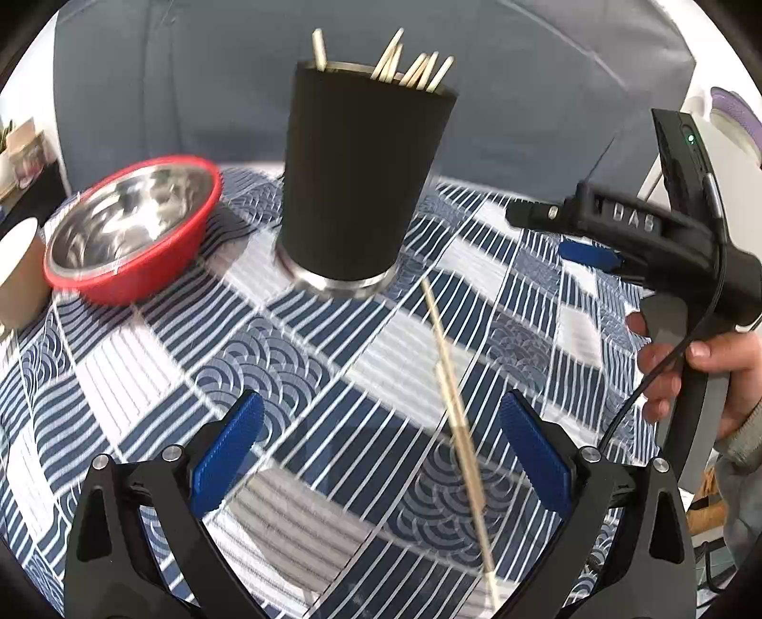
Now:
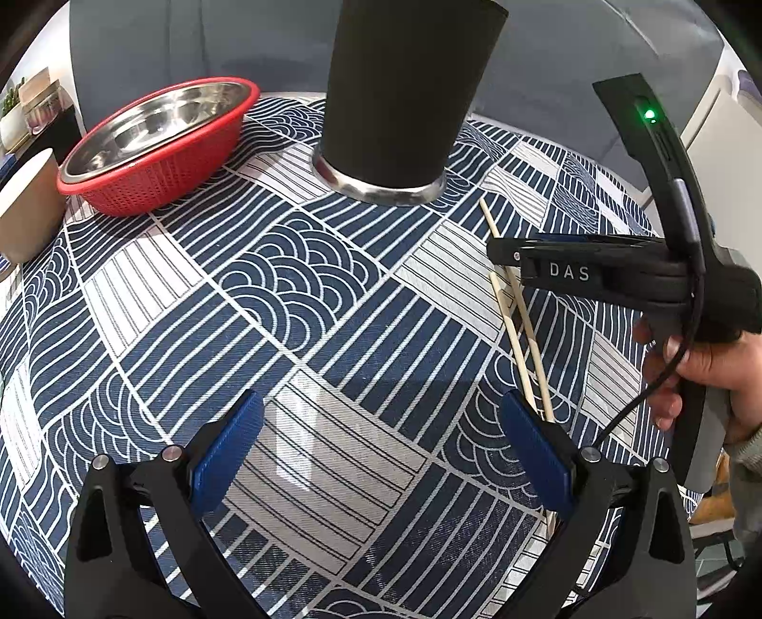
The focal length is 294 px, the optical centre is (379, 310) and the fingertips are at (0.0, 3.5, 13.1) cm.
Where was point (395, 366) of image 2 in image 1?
[344, 457]
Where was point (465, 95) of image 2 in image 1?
[417, 179]
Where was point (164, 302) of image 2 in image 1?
[150, 395]
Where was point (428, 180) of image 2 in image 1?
[382, 269]
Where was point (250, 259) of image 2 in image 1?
[219, 364]
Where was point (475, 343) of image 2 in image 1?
[416, 434]
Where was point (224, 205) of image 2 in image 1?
[197, 301]
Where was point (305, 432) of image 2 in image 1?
[270, 512]
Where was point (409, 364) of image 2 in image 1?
[356, 455]
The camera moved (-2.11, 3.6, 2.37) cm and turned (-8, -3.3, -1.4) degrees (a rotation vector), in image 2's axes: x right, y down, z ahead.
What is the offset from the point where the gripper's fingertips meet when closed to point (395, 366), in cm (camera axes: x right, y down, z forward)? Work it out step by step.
Same point in image 1: (344, 457)
Lens distortion: too large to triangulate
Estimated depth ≈ 14.4 cm
Right of the camera = (x - centre x) * depth / focal length = (395 - 379) * 14.4 / 294 = 0.8 cm
Down from the camera = (y - centre y) * depth / focal length = (366 - 310) * 14.4 / 294 = 2.7 cm
From the fingertips = (right, down, depth) - fingertips = (0.8, 2.7, 14.4) - (0.0, 3.5, 13.1) = (0.8, -0.8, 1.3) cm
Between the fingers? maybe
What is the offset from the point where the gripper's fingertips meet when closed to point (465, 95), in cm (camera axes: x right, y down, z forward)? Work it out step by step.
Same point in image 1: (417, 179)
Lens distortion: too large to triangulate
Estimated depth ≈ 14.8 cm
Right of the camera ≈ 5.6 cm
Down from the camera ≈ -14.0 cm
From the fingertips = (right, down, depth) - fingertips = (5.6, -14.0, 14.8) - (0.0, 3.5, 13.1) = (5.6, -17.5, 1.7) cm
Between the fingers? no
